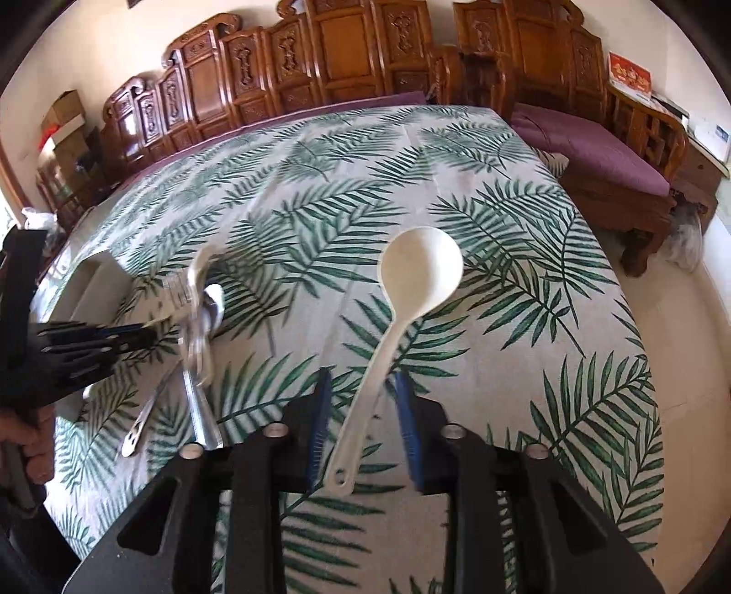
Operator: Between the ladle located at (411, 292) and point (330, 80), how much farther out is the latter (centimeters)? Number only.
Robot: 69.6
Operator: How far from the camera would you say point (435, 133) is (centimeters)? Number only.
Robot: 35.2
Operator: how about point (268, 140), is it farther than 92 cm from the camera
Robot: no
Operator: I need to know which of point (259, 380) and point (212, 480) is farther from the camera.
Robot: point (259, 380)
